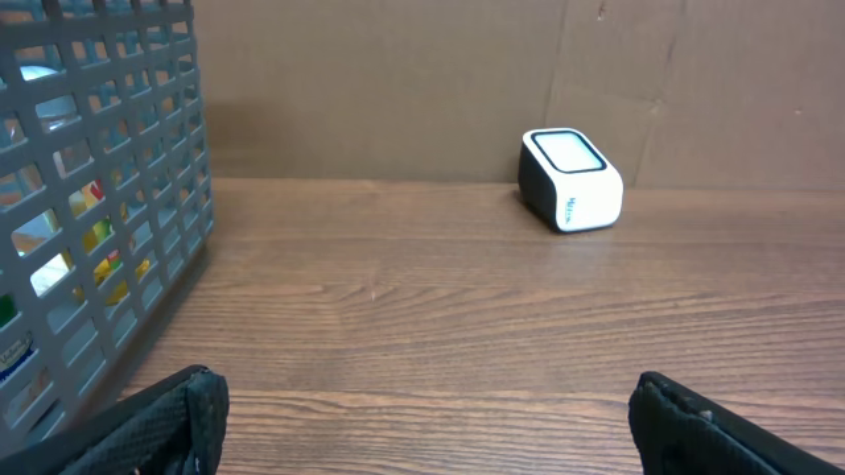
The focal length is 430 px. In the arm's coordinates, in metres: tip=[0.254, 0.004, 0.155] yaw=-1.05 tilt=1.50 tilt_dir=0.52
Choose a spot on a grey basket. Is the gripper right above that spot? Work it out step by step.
Grey basket: pixel (115, 46)
Going straight down, the gripper lands: below the image
Error right in the image ≈ -0.177 m
Error up in the image ≈ 0.195 m
Image right, in the arm's axes = (cos(yaw), sin(yaw)) = (cos(-1.05), sin(-1.05)) = (0.498, -0.867)
Image up, in the arm's axes = (-sin(yaw), cos(yaw)) = (0.867, 0.498)
Move = error right × image right + error up × image up = -0.177 × (0.498, -0.867) + 0.195 × (0.867, 0.498) = (0.081, 0.251) m
Goal = tip + move = (0.254, 0.004) + (0.081, 0.251) = (0.335, 0.255) m
Distance to move = √(0.081² + 0.251²) = 0.264 m
Lined up (within 0.02 m)? 0.264 ≥ 0.02, so no
